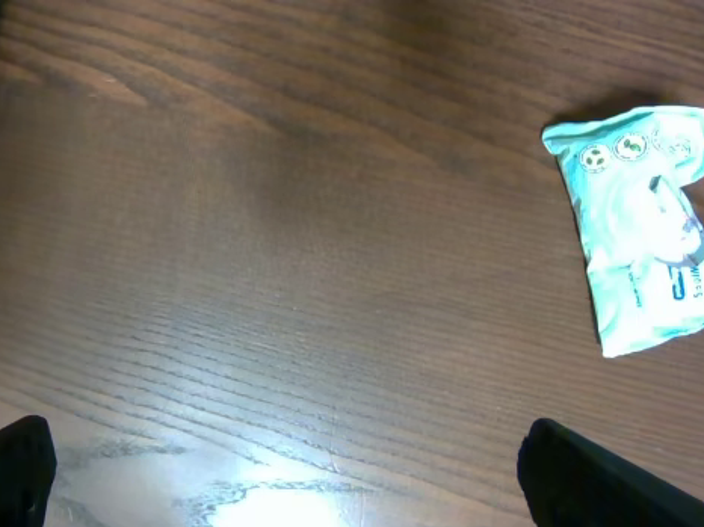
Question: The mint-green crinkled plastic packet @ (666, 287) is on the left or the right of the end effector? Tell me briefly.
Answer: The mint-green crinkled plastic packet? right.

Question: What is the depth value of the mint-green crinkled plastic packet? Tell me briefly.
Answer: Roughly 10.2in from the viewpoint.

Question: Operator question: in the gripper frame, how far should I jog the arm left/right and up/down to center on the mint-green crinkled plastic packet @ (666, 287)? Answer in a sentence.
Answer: You'd move 8.1in right and 1.9in down.

